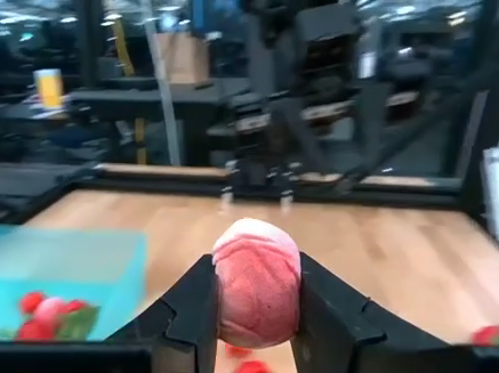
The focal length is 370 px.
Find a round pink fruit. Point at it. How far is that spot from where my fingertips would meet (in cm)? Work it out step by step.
Where the fingertips would meet: at (253, 273), depth ≈ 11.0 cm
Round pink fruit: at (256, 281), depth ≈ 8.8 cm
Forward = object depth - fingertip depth = 8.8 - 11.0 = -2.2 cm
Right of the fingertips ≈ -0.1 cm
Down from the fingertips ≈ -0.2 cm
Distance = √(forward² + right² + down²) = √((-2.2)² + (-0.1)² + (-0.2)²) = 2.2 cm
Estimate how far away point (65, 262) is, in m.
0.426
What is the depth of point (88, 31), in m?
1.049
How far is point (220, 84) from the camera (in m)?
1.177
